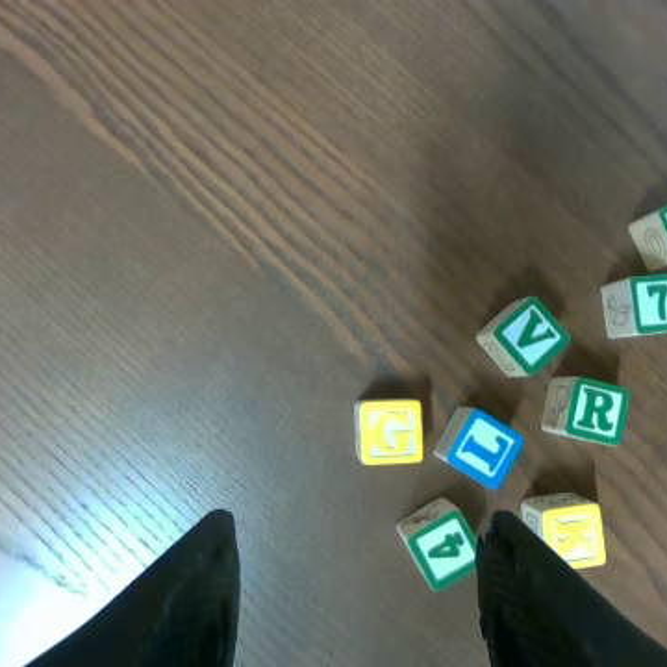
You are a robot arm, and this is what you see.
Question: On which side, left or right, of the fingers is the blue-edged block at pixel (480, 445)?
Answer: right

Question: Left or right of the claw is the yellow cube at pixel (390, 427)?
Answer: right

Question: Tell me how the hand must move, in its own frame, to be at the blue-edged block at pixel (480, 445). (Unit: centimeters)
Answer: right: 6.2; down: 10.6; forward: 17.0

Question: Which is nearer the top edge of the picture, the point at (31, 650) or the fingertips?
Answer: the fingertips

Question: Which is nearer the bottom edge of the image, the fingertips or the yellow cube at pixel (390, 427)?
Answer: the fingertips

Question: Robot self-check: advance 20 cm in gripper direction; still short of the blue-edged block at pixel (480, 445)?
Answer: no

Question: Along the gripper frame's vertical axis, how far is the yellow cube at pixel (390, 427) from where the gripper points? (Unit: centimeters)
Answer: down: 9.6

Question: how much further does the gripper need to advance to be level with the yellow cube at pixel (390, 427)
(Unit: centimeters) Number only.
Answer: 17.1

